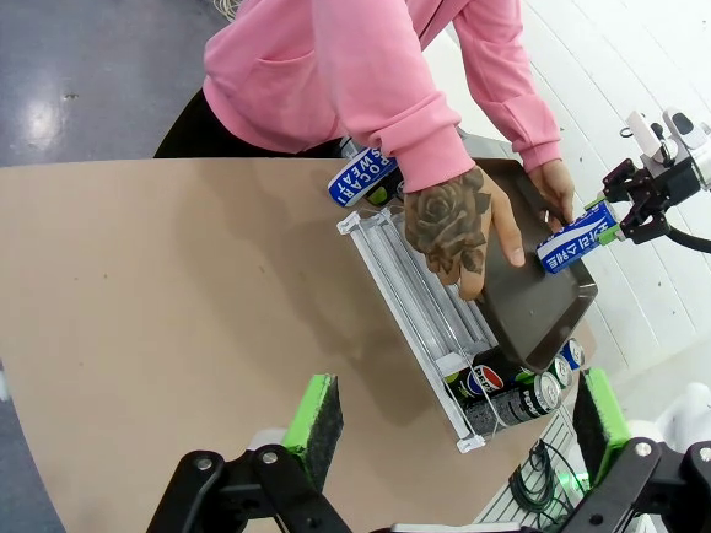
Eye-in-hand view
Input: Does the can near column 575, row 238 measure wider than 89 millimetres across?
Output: nope
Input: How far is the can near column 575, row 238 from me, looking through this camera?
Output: Roughly 61.5 centimetres.
